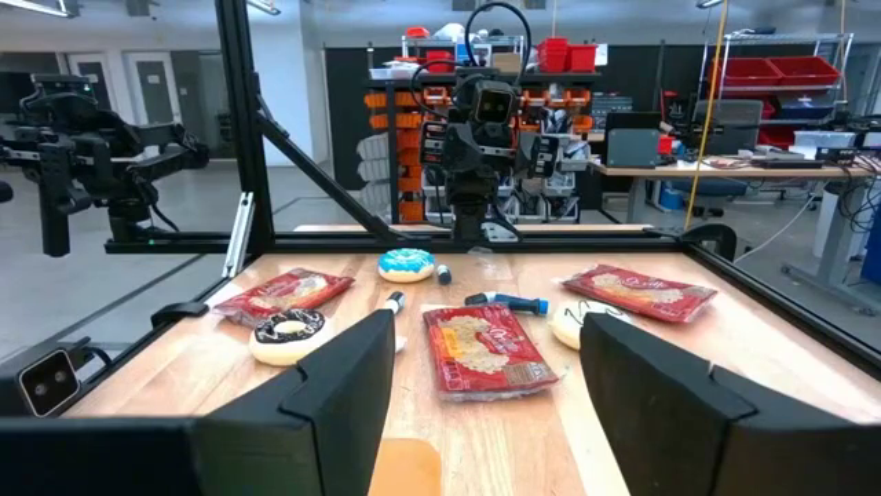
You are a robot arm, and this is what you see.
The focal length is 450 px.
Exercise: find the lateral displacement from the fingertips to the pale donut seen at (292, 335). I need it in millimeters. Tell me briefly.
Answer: 161 mm to the left, roughly.
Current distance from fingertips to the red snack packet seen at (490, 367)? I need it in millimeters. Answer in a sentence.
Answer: It measures 312 mm.
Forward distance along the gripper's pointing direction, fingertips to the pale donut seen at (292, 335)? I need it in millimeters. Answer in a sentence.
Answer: It's 288 mm.
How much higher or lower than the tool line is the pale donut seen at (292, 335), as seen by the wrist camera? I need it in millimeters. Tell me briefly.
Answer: 179 mm down.
